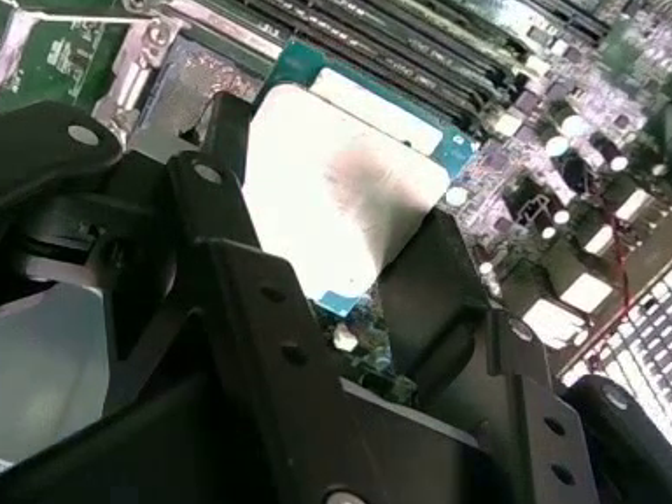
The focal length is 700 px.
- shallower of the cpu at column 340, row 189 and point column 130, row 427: Point column 130, row 427
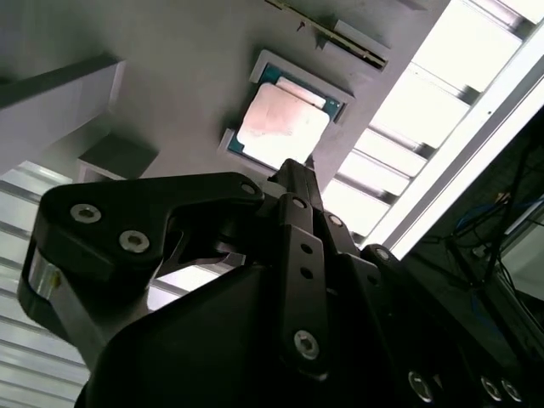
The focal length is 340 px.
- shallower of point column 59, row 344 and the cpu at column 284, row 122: The cpu at column 284, row 122
